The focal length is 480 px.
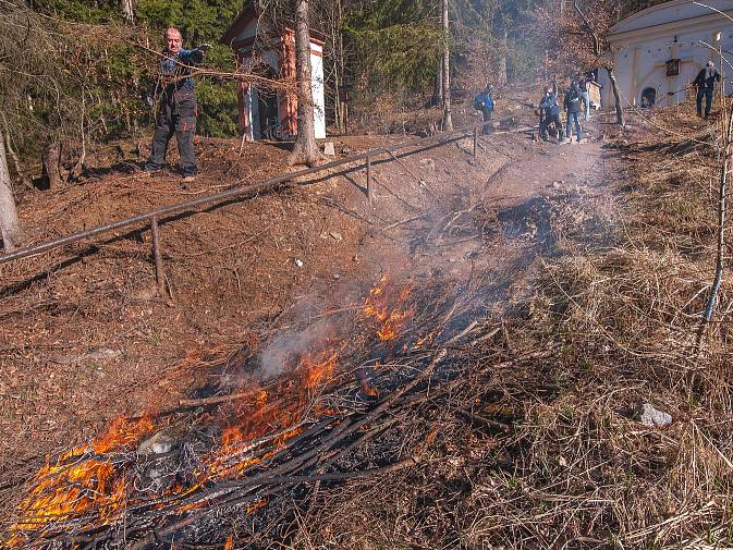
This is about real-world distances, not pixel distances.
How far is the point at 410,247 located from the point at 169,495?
511cm

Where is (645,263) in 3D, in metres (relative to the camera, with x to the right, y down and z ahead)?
(2.70, -0.12, 4.54)

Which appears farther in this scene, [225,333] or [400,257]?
[400,257]

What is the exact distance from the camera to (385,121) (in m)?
17.9

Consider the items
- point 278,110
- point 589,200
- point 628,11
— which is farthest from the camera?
point 628,11

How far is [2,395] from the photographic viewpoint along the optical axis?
4570 mm

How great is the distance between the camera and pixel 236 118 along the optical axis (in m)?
20.4

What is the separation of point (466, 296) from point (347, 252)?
2.39 m

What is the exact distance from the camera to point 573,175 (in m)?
10.5

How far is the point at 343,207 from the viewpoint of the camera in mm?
8084

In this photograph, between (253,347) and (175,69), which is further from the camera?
(175,69)

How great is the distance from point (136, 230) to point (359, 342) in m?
3.71

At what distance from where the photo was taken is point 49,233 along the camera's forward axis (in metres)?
6.76

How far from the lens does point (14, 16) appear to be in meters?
6.79

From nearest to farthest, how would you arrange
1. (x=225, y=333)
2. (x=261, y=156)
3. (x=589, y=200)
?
(x=225, y=333), (x=589, y=200), (x=261, y=156)

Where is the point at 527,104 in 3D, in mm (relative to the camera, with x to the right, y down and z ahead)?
(8037, -8506, 23514)

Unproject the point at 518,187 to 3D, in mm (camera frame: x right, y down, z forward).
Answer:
(3259, -1857, 10076)

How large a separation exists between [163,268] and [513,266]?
14.8ft

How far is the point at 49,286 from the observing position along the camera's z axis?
582cm

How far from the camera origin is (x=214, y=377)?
4.92 meters

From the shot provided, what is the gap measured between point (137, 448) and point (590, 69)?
72.8ft

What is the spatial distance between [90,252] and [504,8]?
3263 centimetres

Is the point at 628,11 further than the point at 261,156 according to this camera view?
Yes
